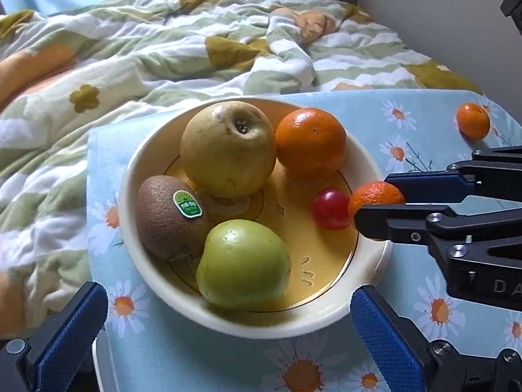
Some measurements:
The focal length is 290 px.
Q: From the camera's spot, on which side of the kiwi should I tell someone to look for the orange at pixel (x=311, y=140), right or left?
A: right
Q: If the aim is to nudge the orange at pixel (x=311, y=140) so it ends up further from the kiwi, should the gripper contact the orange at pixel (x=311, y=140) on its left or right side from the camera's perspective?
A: left
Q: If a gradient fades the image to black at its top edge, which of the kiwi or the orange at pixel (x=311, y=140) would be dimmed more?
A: the orange
